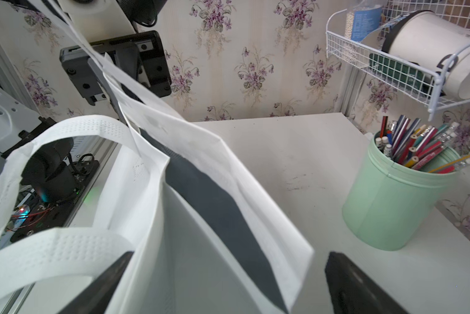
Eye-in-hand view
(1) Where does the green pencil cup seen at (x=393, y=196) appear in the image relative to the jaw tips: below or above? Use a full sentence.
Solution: The green pencil cup seen at (x=393, y=196) appears above the jaw tips in the image.
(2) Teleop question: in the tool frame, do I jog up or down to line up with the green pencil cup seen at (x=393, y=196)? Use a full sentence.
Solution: To aim directly at the green pencil cup seen at (x=393, y=196), the end effector must shift, in its own frame, down.
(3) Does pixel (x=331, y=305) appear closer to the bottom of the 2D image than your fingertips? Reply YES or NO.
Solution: YES.
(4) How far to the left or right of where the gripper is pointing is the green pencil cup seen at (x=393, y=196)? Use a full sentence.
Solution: The side-to-side move that centers the gripper on the green pencil cup seen at (x=393, y=196) is 22.4 cm to the right.
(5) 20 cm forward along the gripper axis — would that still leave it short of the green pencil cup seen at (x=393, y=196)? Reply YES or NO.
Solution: NO
